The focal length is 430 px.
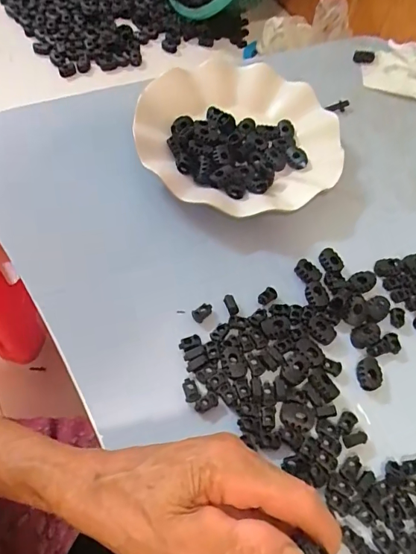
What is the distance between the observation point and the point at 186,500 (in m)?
0.20

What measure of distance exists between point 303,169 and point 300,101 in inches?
2.93

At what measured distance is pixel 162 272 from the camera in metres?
0.64

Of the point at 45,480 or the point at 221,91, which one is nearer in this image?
the point at 45,480

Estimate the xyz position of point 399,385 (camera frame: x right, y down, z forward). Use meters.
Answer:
(0.134, 0.076, 0.304)

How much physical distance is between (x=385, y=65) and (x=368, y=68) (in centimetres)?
2.2

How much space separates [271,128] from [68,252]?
1.093 feet

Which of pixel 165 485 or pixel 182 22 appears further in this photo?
pixel 182 22

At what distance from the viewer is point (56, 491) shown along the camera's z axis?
0.711 feet

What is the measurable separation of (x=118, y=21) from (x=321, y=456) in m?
0.62

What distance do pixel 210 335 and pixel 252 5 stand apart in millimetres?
477

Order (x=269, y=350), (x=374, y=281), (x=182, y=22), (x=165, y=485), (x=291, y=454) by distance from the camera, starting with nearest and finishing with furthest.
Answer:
1. (x=165, y=485)
2. (x=291, y=454)
3. (x=269, y=350)
4. (x=374, y=281)
5. (x=182, y=22)

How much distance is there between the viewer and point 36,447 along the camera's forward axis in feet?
0.78

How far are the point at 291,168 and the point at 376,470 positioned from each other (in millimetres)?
248

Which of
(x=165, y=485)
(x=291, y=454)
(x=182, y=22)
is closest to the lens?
(x=165, y=485)

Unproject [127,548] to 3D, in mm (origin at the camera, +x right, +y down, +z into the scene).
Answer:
(-37, 124, 198)

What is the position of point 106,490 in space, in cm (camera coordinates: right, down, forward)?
(-4.9, 10.2, 20.7)

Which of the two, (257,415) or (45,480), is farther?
(257,415)

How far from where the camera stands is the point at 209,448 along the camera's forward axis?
0.702 feet

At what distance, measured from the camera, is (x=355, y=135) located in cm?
42.1

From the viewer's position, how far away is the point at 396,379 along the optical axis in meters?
0.31

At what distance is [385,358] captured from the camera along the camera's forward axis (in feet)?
1.02

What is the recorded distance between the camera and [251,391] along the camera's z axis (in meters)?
0.29
